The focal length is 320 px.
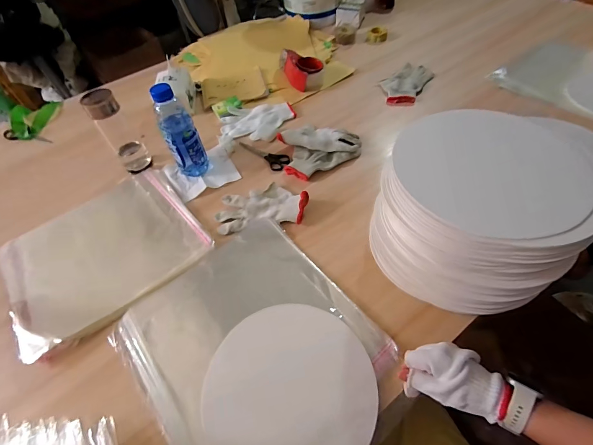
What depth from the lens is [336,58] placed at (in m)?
1.007

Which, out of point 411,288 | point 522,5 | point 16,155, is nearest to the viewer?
point 411,288

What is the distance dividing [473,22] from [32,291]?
1462 millimetres

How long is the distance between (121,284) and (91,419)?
0.210 meters

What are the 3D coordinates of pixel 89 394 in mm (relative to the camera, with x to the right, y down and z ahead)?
(-303, 251, 467)

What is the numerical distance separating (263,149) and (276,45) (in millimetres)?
513

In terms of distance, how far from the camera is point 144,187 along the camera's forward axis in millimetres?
727

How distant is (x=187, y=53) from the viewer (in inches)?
43.23

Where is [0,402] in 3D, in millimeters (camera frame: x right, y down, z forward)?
(-414, 252, 447)

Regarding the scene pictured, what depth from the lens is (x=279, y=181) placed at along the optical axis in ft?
2.295

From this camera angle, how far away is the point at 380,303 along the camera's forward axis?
517 millimetres

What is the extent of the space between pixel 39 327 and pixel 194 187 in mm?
367

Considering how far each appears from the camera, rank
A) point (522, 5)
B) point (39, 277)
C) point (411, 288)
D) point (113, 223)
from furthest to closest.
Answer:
1. point (522, 5)
2. point (113, 223)
3. point (39, 277)
4. point (411, 288)

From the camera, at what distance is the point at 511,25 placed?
1.060 metres

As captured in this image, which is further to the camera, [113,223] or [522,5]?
[522,5]

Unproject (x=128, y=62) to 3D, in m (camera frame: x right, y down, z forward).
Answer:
(-1.074, -1.027, 2.039)

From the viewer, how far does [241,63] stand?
1.041m

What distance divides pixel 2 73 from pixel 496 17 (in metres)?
2.514

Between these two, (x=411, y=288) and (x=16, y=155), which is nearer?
(x=411, y=288)

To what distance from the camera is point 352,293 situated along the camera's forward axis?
0.535m

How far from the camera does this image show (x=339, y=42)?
3.510 feet

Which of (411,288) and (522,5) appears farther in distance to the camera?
(522,5)

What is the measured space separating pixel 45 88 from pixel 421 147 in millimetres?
2329
